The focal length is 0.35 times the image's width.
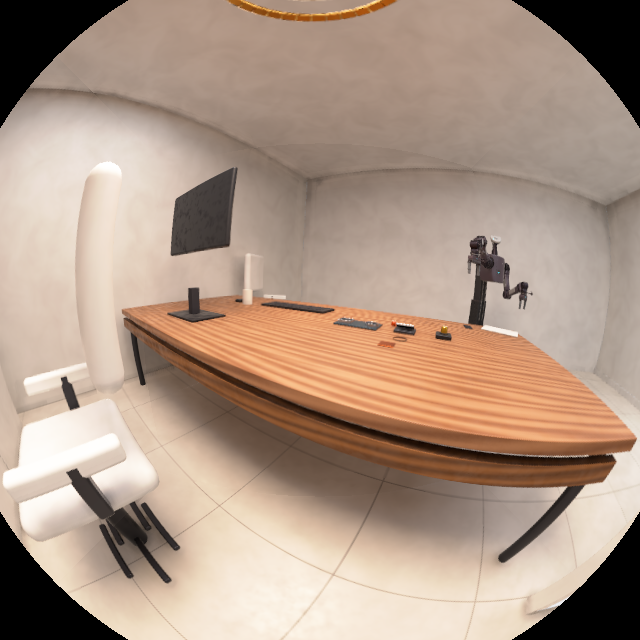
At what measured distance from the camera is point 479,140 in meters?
1.658

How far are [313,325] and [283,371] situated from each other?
2.068ft

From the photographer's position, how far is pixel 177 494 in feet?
2.354

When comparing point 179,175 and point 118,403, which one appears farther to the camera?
point 179,175

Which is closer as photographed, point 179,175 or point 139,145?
point 139,145

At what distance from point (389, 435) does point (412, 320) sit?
48.74 inches

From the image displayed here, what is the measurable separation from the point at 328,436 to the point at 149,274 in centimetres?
231.6

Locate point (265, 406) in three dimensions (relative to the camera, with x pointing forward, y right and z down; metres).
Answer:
(0.618, -0.161, 0.256)

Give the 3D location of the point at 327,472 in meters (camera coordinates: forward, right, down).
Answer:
(1.042, 0.041, 0.840)

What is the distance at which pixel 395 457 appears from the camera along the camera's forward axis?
439mm

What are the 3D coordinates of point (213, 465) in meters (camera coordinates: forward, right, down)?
(0.984, -0.601, 0.821)

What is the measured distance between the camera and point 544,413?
0.342m

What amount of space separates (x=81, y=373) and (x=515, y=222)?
182.33 inches

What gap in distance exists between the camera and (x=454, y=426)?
1.244 ft

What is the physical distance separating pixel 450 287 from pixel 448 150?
6.824 ft

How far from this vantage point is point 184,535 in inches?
20.02

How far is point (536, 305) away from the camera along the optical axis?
2327mm

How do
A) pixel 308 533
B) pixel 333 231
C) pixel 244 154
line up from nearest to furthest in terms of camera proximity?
1. pixel 308 533
2. pixel 244 154
3. pixel 333 231

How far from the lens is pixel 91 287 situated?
0.258 meters

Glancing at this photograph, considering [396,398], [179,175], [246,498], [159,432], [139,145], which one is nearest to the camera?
[396,398]

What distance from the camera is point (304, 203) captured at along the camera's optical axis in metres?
3.976

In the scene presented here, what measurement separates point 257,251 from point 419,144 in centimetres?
284.1

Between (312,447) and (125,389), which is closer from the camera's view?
(312,447)
